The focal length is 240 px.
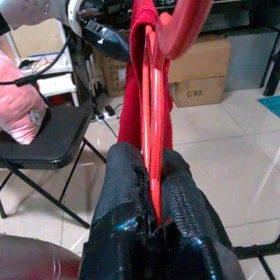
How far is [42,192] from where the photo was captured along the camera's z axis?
0.942 meters

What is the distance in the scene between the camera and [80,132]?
96.8 centimetres

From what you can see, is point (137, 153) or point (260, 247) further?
point (260, 247)

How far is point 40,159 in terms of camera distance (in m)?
0.863

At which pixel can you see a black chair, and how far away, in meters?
(46,140), 0.927 meters

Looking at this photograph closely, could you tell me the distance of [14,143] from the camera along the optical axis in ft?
3.053

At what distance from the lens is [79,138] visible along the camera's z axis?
0.952 m

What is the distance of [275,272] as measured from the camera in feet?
2.867

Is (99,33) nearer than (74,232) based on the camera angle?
Yes

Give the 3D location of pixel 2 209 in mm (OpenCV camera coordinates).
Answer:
(-650, 328, 1072)

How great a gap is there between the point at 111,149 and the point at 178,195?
32 millimetres

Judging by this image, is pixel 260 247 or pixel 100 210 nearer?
pixel 100 210

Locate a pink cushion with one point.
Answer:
(0,93)

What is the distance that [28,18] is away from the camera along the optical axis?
0.274 meters

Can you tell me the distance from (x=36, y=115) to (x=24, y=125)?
69 mm

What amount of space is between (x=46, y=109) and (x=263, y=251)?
3.547 feet

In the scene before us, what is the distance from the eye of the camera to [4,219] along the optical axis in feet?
3.556

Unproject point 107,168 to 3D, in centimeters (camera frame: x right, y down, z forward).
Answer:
(-1.1, 0.9, 7.5)

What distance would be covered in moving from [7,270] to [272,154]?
1.302 meters
